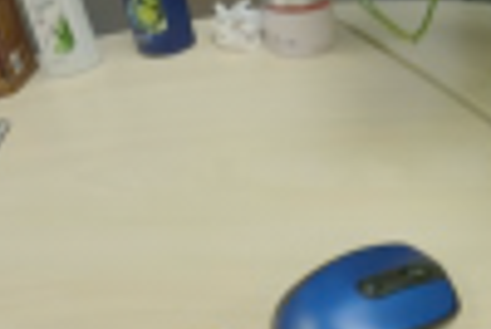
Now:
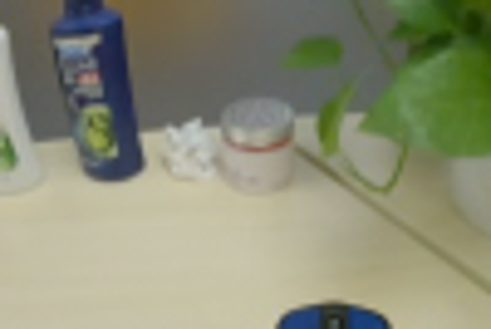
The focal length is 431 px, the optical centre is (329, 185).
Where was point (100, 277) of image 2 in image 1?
[135, 129]
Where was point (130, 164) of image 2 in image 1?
[180, 39]
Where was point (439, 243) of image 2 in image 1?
[478, 104]
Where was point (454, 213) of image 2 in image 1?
out of view
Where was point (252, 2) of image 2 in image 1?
out of view
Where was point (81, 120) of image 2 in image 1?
out of view
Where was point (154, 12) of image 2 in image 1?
out of view
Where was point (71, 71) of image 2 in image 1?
out of view
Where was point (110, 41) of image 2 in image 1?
out of view
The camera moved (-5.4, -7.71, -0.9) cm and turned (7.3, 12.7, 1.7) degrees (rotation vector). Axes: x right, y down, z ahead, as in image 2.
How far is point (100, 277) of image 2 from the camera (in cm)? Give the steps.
In image 1: (135, 129)
Lens distortion: too large to triangulate
Depth ≈ 31.2 cm
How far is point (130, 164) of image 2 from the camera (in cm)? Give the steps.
In image 1: (180, 39)
Lens distortion: too large to triangulate
Depth ≈ 40.7 cm
